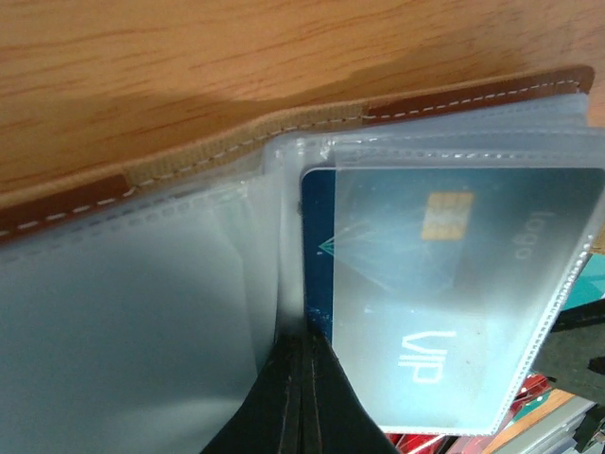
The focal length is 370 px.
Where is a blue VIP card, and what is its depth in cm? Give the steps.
Position in the image: (436, 267)
Opposite edges: (305, 300), (551, 300)
Apparent size = 551 - 305 = 246 px
Real size ≈ 5.5 cm
Depth = focal length * real size / apparent size = 370 * 5.5 / 246 = 8.3 cm
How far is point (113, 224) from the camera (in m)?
0.061
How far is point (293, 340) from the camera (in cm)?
8.8
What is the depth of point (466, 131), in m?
0.073
